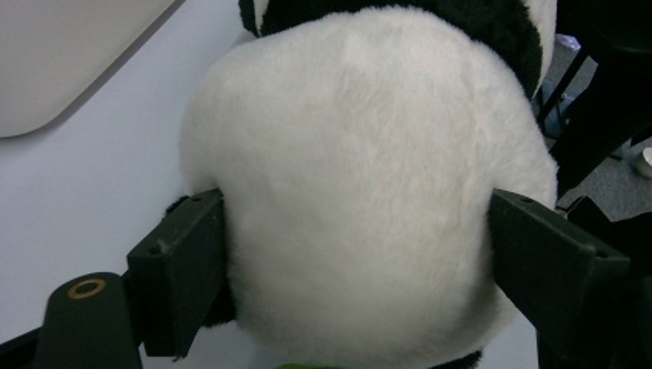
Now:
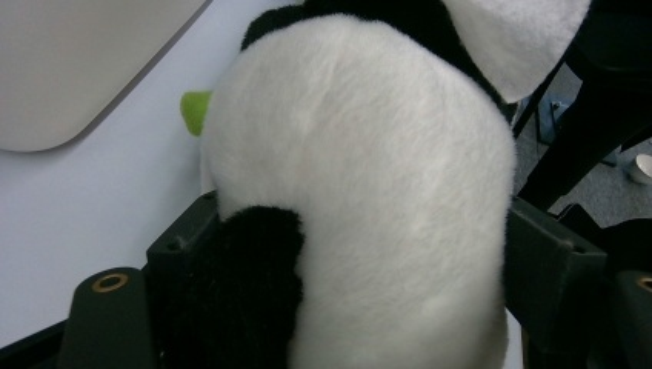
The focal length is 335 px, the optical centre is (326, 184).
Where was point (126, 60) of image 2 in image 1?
[110, 40]
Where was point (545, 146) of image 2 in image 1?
[551, 140]
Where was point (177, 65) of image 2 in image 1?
[166, 47]
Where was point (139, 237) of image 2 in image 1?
[121, 228]
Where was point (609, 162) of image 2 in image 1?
[616, 156]
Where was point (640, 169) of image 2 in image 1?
[647, 163]
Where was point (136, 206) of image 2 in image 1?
[119, 195]
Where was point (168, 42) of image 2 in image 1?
[157, 23]
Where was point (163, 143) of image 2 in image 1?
[150, 129]
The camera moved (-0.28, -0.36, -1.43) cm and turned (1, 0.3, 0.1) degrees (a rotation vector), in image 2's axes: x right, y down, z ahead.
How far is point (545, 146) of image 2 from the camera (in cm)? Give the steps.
In image 1: (551, 140)
Lens distortion: small
With the camera's turn undone = (551, 140) rotated by (-1, -0.3, -0.1) degrees = (548, 146)
Parallax in x = 548 - 545 = 3 px, too small to triangulate
Estimated depth ≈ 129.3 cm
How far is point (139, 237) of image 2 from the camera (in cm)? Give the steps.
In image 1: (121, 228)
Lens distortion: small
With the camera's turn undone = (121, 228) rotated by (-1, -0.3, -0.1) degrees = (118, 234)
Parallax in x = 118 - 139 = -21 px
Pixels from centre = 118 - 326 = -208 px
Depth = (focal length * move right - pixels from centre * move ahead) / parallax = (335 * (-0.28) - (-208) * (-1.43)) / (-21) = (-93.8 - 297.44) / (-21) = -391.24 / (-21) = 18.6 cm
